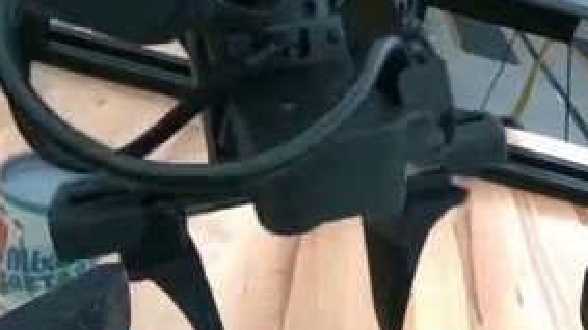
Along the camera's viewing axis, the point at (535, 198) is 28.6 inches out.
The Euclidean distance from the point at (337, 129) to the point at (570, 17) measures 38.2 inches.
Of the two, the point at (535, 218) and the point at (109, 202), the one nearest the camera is the point at (109, 202).
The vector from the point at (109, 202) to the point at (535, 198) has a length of 23.1 inches.
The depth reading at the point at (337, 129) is 7.8 inches.
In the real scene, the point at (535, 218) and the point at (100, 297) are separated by 25.6 inches, point to point.
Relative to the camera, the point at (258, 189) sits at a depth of 8.1 inches.
